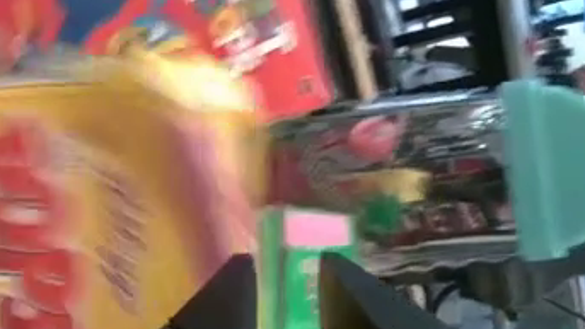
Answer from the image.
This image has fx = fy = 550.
Advance the TCP 80 mm along its approach direction: would it remain short of the red box at (162, 7)?
A: Yes B: No
A
How far do I need to slide sideways to line up with the red box at (162, 7)?
A: 35 mm right B: 35 mm left
B
In the eye-in-hand camera, how far vertically is the red box at (162, 7) from the gripper's approach line?
A: 45 mm up B: 45 mm down
A
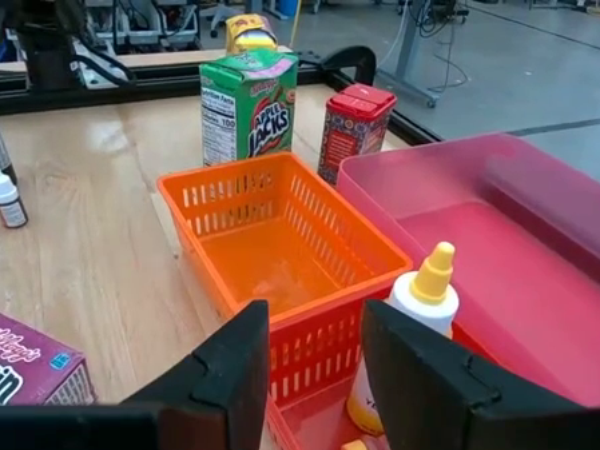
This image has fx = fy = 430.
Advance the TCP 400 mm along its approach direction: would it remain short of the orange bin at (270, 247)?
A: No B: Yes
A
How far do I need to slide sideways to line up with the orange bin at (270, 247)? Answer in millimetres. No need to be exact.
12 mm left
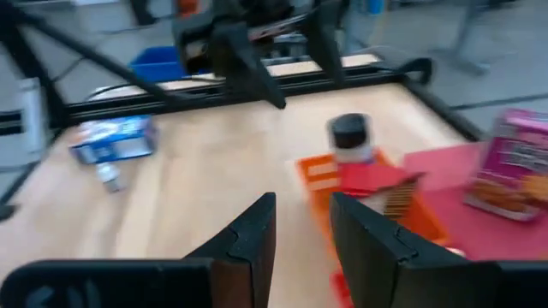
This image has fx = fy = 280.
Advance the TCP 80 mm along its approach direction: would it remain short of the red packet at (368, 179)?
A: No B: Yes
B
How far do I need to slide sideways to line up with the red packet at (368, 179)?
A: 85 mm right B: 85 mm left
A
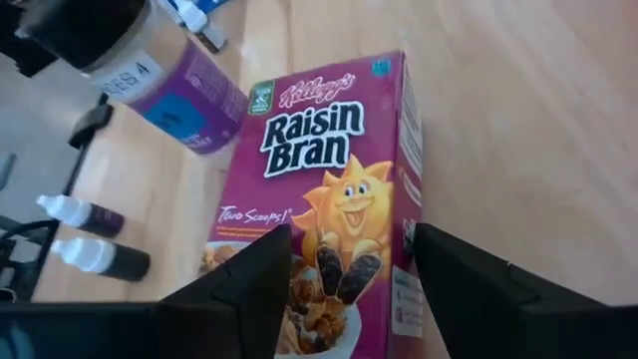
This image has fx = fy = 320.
How far do I need to slide sideways to line up with the purple Raisin Bran box at (334, 189)? Answer in millimetres. No need to be exact.
6 mm left
